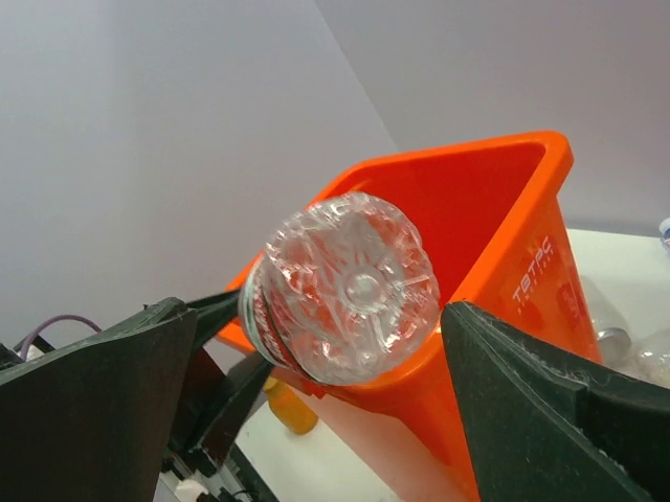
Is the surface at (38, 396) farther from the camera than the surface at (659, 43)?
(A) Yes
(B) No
B
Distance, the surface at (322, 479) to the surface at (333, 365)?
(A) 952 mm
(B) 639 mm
B
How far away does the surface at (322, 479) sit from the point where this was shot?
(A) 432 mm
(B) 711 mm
B
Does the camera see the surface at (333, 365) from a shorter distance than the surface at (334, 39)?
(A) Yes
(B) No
A
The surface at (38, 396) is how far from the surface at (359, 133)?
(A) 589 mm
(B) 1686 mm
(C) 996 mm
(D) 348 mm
C
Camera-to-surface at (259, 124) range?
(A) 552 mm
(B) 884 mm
B
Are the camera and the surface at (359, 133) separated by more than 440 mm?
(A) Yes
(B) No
A
